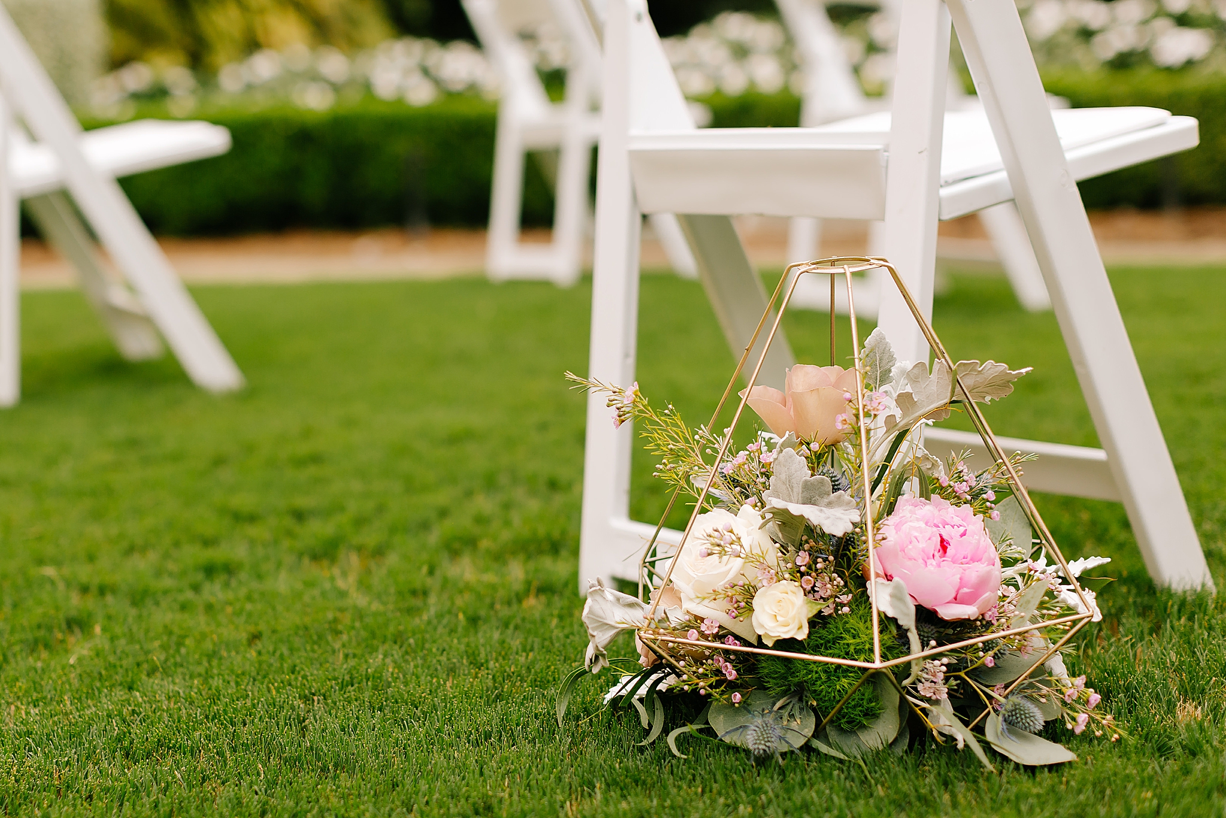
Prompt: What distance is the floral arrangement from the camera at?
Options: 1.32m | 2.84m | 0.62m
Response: 1.32m

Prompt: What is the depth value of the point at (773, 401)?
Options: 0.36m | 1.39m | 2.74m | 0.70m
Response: 1.39m

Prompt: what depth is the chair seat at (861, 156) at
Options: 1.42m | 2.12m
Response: 1.42m

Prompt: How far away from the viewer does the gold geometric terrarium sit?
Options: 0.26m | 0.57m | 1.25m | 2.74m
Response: 1.25m

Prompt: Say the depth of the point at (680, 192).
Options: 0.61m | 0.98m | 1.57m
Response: 1.57m

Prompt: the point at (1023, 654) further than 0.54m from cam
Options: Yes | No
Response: Yes

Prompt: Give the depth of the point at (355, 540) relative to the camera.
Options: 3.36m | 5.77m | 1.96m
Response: 1.96m

